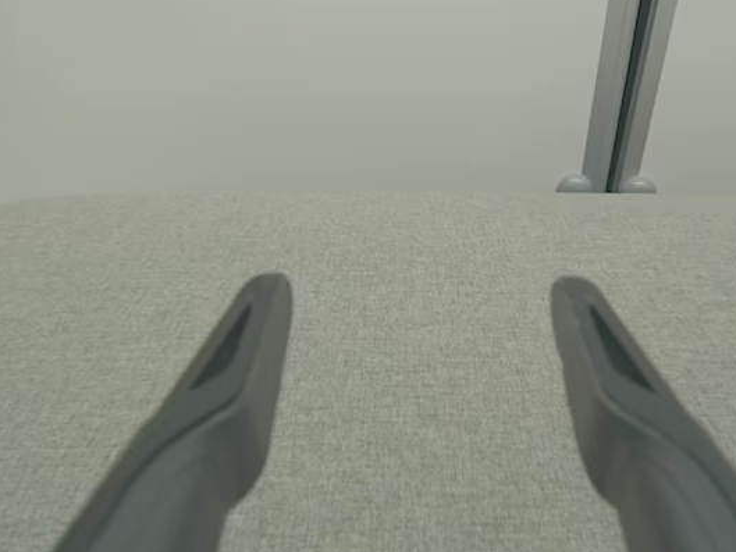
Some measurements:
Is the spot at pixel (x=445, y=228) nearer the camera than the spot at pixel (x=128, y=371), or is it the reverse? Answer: the spot at pixel (x=128, y=371)
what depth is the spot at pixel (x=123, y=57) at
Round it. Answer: 0.73 m
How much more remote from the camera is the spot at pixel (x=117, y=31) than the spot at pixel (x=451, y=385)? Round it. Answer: 0.43 m
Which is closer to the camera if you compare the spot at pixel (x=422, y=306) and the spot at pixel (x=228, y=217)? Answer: the spot at pixel (x=422, y=306)
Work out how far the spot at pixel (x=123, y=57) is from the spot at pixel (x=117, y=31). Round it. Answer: 0.03 m
